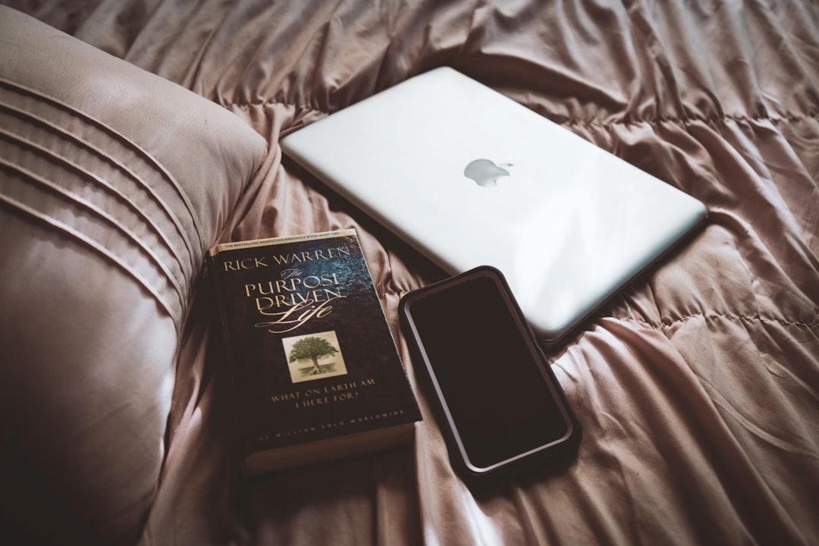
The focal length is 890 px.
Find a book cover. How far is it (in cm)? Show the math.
Location: (309, 352)
Opposite edges: (273, 239), (341, 455)
Size in pixels = √((341 − 273)² + (455 − 239)²) = 226 px
True size ≈ 14.7 cm
Distance = focal length × true size / size in pixels = 890 × 14.7 / 226 = 57.9 cm
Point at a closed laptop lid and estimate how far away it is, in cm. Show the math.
Location: (497, 192)
Opposite edges: (290, 133), (661, 255)
Size in pixels = √((661 − 290)² + (255 − 133)²) = 391 px
True size ≈ 30.7 cm
Distance = focal length × true size / size in pixels = 890 × 30.7 / 391 = 69.9 cm
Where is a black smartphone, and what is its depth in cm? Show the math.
Location: (487, 376)
Opposite edges: (442, 280), (531, 464)
Size in pixels = √((531 − 442)² + (464 − 280)²) = 204 px
True size ≈ 13.6 cm
Distance = focal length × true size / size in pixels = 890 × 13.6 / 204 = 59.3 cm
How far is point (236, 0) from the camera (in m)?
0.85
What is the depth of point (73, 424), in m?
0.49
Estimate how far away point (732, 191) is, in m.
0.75
